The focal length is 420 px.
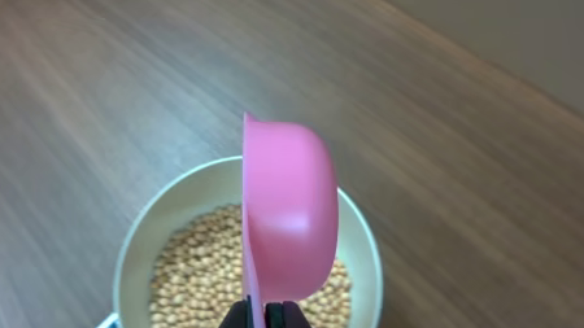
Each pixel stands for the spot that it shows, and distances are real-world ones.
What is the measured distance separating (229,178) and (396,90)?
22.5 centimetres

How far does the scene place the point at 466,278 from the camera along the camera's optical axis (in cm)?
35.6

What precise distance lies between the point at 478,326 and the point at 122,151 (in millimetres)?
364

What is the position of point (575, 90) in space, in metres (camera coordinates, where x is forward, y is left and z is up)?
(0.409, -0.266, 0.069)

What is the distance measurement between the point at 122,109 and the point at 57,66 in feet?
0.382

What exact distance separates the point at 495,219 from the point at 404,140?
4.22 inches

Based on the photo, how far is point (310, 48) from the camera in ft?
1.581

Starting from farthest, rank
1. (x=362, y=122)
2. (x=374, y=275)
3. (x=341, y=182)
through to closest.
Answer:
(x=362, y=122) > (x=341, y=182) > (x=374, y=275)

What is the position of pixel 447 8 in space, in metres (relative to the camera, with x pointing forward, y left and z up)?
(0.453, -0.163, 0.164)

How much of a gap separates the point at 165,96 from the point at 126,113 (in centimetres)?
4.6

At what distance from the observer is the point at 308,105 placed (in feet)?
1.460

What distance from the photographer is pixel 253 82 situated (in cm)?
46.3

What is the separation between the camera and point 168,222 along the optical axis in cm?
30.4

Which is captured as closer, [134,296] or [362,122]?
[134,296]

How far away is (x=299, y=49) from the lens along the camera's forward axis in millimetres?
482

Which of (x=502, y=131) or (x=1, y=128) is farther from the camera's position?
(x=1, y=128)

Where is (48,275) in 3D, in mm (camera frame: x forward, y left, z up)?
(370, 223, -102)

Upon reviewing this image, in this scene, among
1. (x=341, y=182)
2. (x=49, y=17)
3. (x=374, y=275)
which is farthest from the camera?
(x=49, y=17)

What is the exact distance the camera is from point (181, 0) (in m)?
0.531

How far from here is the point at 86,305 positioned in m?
0.357

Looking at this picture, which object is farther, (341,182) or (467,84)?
(467,84)

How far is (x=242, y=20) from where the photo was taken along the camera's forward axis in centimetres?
50.9

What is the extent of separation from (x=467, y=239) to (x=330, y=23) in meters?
0.283
